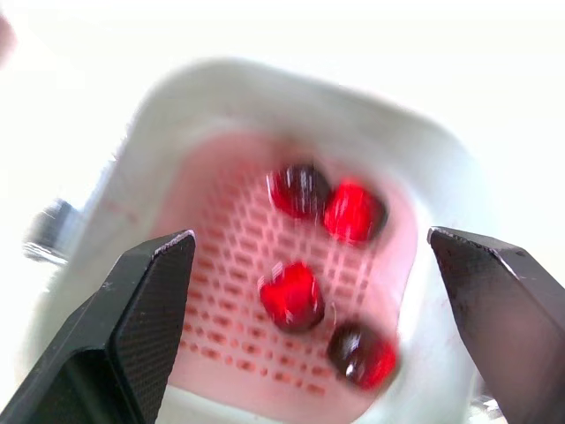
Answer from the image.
> How far into the scene is the red fruit located at (291, 298), counting from the camera in m?
Looks like 0.164m.
> Before the grasp: does the red fruit located at (291, 298) fit within a 0.014m grip aperture? Reply YES or NO.
NO
> Please check if the cherry located at (364, 358)'s width goes beyond 0.01m. Reply YES or NO.
YES
> distance camera the cherry located at (364, 358)
[m]
Estimated at 0.166m.
> What is the distance between the red fruit located at (291, 298) and the cherry located at (364, 358), measured point to point in m?
Estimated: 0.046m.
